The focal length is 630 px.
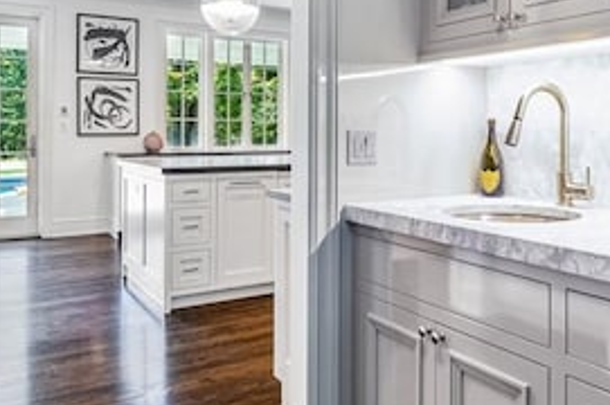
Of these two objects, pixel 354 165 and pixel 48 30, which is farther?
pixel 48 30

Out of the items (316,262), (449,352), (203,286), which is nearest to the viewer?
(449,352)

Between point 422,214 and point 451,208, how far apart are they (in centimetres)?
18

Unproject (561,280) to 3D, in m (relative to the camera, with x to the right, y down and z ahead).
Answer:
(0.52, 0.15, 1.25)

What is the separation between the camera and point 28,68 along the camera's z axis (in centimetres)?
683

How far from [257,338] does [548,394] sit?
244cm

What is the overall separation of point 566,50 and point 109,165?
6149 mm

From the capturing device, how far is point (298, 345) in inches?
78.8

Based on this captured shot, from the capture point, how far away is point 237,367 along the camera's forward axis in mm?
3176

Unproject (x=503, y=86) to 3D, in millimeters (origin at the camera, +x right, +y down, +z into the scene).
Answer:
(681, -398, 2078)

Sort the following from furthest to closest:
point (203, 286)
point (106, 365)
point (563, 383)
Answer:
point (203, 286)
point (106, 365)
point (563, 383)

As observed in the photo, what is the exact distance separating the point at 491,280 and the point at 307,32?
0.89 meters

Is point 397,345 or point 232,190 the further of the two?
point 232,190

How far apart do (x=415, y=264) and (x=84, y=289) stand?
3.62 metres

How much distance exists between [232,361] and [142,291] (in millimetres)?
1451

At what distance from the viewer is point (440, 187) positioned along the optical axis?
206cm

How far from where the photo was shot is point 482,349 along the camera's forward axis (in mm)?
1470

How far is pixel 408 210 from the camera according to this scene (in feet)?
5.87

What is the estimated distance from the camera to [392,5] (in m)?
1.93

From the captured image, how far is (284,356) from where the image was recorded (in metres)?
2.75

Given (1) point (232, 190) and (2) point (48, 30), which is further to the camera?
(2) point (48, 30)

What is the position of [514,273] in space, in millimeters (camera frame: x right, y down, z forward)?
(461, 151, 1363)

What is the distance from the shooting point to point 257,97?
807cm
